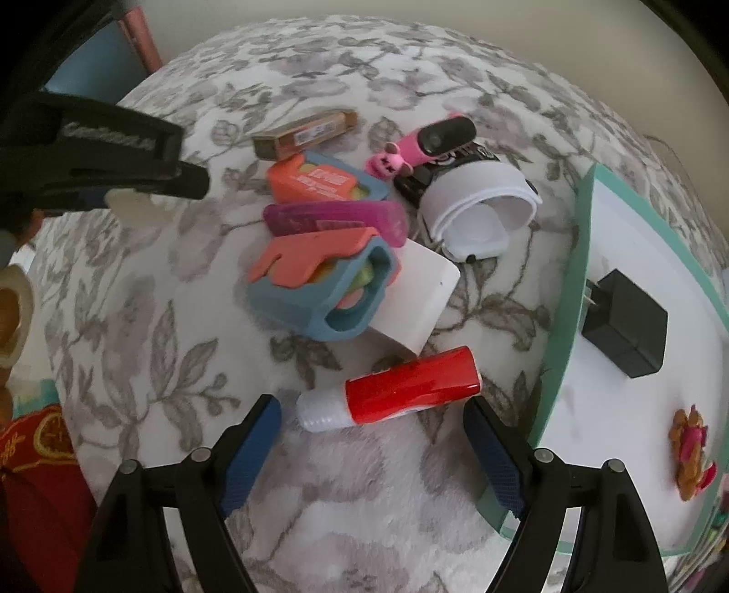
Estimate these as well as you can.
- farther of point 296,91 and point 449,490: point 296,91
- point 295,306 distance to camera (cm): 8.9
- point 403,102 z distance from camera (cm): 18.0
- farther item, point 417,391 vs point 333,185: point 333,185
